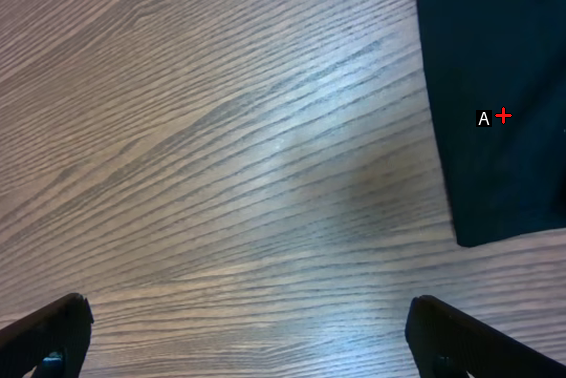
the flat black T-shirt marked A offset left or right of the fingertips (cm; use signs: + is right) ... +14.7
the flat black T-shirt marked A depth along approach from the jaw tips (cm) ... 12.4
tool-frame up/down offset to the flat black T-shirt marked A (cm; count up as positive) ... +2.8
